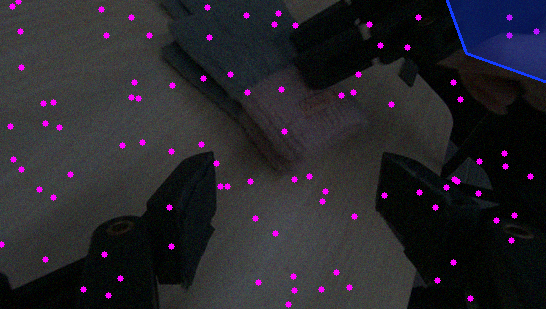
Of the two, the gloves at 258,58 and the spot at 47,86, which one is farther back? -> The gloves at 258,58.
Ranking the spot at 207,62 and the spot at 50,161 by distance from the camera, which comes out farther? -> The spot at 207,62.
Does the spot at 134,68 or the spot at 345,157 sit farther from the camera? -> The spot at 345,157.
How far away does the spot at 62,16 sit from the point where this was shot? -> Roughly 15.9 cm.
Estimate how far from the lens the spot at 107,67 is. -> Roughly 16.0 cm.
